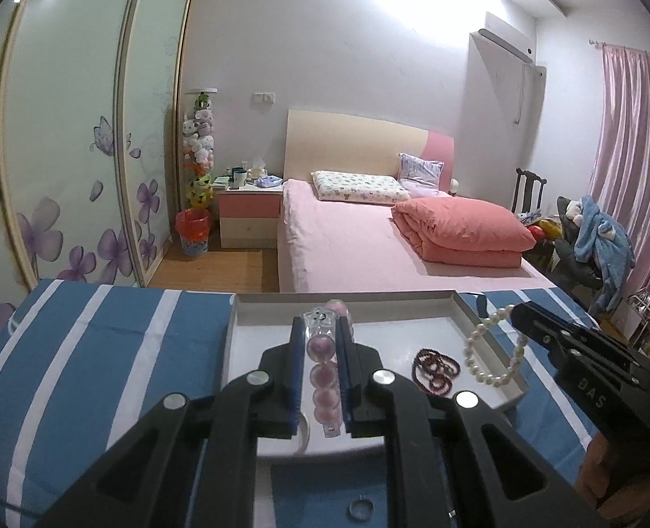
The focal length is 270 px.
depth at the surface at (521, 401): 0.8 ft
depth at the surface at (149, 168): 4.6 ft
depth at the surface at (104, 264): 3.3 ft
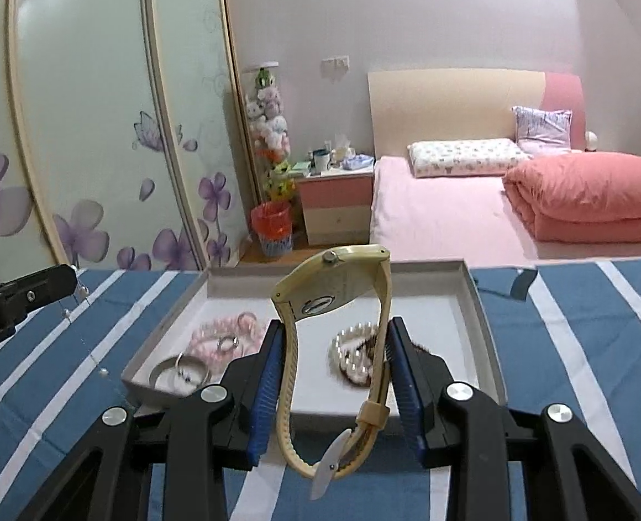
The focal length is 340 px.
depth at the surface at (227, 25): 6.0 ft
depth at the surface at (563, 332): 0.9 ft
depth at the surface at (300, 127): 7.0 ft
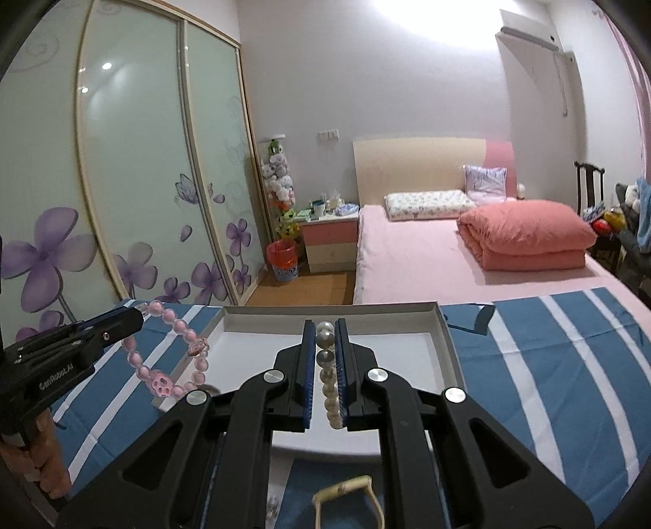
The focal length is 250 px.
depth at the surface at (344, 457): 0.5 ft
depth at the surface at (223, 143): 5.3 ft
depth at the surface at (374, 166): 6.3 ft
